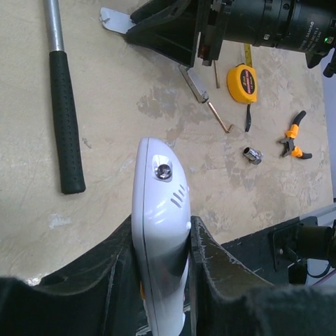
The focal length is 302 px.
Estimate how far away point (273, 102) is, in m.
0.572
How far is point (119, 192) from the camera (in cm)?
31.4
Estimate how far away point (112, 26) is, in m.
0.320
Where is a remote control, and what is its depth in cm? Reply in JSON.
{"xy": [161, 203], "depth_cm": 10.0}
